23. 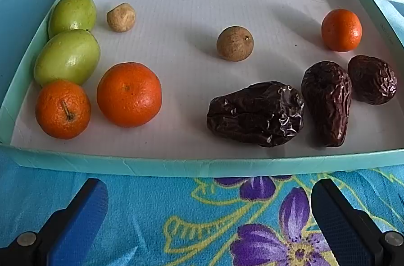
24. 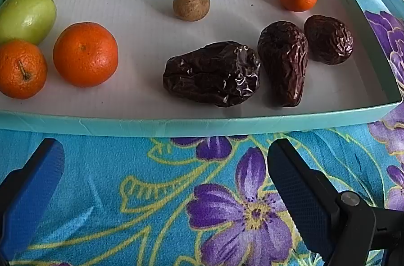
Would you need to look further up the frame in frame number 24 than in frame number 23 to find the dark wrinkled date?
Yes.
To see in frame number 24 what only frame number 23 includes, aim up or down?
Up.
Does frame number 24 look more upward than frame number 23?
No.
